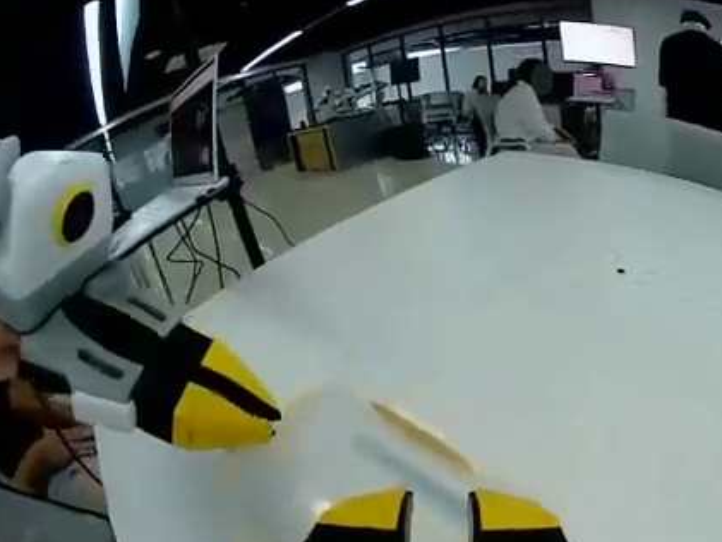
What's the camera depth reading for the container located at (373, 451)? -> 0.25 metres
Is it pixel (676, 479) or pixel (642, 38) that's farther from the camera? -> pixel (642, 38)
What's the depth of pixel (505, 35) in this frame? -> 3.98 metres
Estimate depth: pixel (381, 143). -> 4.74 metres
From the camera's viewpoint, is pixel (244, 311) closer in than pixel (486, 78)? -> yep
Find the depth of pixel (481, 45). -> 4.26 metres
